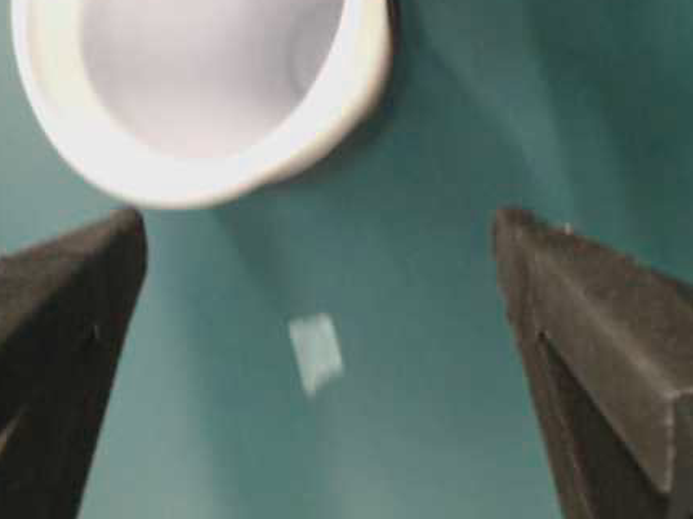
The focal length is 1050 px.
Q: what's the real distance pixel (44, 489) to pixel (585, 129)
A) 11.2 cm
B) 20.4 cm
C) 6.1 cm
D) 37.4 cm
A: B
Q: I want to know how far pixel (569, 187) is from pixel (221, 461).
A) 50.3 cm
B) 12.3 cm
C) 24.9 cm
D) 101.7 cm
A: B
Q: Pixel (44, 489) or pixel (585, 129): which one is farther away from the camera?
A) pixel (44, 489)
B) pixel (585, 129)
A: B
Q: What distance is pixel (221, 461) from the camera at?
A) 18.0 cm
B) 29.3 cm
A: B
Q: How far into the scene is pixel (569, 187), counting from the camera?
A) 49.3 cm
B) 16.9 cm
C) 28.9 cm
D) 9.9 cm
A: C
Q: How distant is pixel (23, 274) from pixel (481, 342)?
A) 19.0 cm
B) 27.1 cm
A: A
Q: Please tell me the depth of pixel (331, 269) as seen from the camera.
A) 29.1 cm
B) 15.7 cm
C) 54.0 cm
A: A
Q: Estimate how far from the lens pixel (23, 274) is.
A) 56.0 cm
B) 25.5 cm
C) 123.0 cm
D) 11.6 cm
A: D
